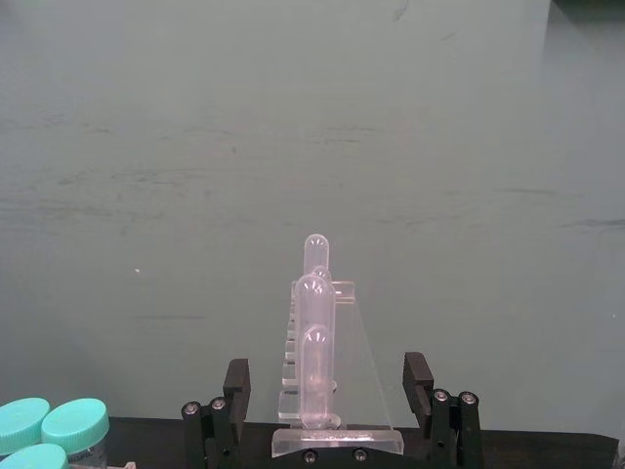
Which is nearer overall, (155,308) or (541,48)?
(541,48)

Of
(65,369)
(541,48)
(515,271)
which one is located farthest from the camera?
(65,369)

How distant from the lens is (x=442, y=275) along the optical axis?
2.127 ft

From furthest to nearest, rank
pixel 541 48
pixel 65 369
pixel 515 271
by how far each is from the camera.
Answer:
pixel 65 369 > pixel 515 271 > pixel 541 48

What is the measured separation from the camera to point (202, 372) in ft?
2.363

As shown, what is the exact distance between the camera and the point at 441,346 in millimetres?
691

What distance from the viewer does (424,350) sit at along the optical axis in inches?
27.36

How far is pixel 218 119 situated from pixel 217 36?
4.59 inches

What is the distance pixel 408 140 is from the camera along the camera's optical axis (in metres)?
0.587

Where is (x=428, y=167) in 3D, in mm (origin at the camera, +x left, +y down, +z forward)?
(-182, -106, 598)

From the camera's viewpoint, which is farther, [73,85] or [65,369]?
[65,369]

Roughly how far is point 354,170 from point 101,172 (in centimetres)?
40.8

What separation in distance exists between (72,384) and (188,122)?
1.800 ft

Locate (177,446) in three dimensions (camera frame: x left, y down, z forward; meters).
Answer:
(0.131, 0.206, 0.373)

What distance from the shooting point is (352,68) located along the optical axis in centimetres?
56.3

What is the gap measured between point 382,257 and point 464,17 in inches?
14.78

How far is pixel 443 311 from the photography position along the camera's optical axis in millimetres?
669

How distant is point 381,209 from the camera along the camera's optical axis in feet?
2.030

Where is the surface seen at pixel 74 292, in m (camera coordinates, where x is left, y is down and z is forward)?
(0.419, 0.102, 0.676)

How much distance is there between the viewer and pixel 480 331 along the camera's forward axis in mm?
678

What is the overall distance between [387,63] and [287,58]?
146mm

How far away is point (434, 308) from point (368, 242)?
0.168 m
